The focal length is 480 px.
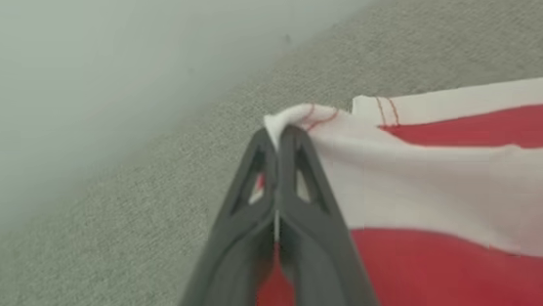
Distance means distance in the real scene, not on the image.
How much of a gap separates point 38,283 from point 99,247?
1.10 inches

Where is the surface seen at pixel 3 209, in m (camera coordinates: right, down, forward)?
(-0.228, 0.048, 0.401)

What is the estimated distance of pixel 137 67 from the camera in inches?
15.48

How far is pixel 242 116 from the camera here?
245mm

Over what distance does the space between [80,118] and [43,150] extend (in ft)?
0.132

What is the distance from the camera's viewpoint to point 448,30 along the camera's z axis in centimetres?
24.9

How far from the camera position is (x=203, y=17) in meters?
0.396

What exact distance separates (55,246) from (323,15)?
13.05 inches

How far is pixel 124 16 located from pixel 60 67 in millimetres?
65

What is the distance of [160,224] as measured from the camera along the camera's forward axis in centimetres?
20.5

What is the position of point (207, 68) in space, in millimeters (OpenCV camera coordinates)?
(-57, -77, 425)

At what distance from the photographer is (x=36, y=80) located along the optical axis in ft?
1.181

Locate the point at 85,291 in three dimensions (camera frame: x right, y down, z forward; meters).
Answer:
(-0.074, 0.055, 0.189)

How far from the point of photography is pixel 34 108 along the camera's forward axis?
1.216ft

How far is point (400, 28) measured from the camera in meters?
0.264

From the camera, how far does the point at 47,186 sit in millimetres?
408

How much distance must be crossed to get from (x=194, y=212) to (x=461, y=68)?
0.143 m

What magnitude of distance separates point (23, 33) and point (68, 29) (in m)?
0.031
